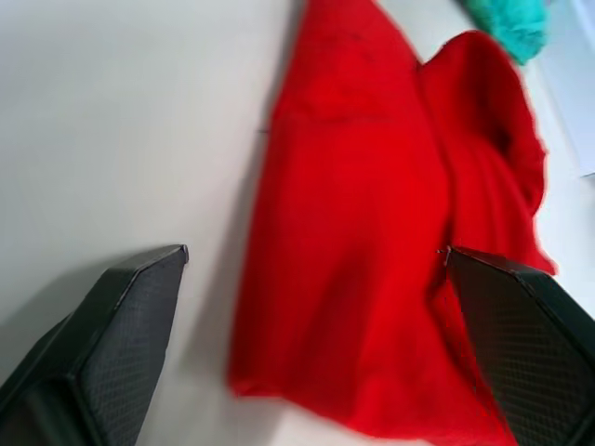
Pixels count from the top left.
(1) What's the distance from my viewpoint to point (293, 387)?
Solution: I'd estimate 9.5 cm.
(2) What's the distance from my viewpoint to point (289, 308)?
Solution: I'd estimate 10.0 cm.
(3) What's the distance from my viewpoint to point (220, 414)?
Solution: I'd estimate 9.4 cm.
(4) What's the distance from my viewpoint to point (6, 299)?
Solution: I'd estimate 7.8 cm.
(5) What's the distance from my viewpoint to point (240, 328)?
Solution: I'd estimate 10.0 cm.
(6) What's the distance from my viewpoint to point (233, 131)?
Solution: I'd estimate 12.4 cm.
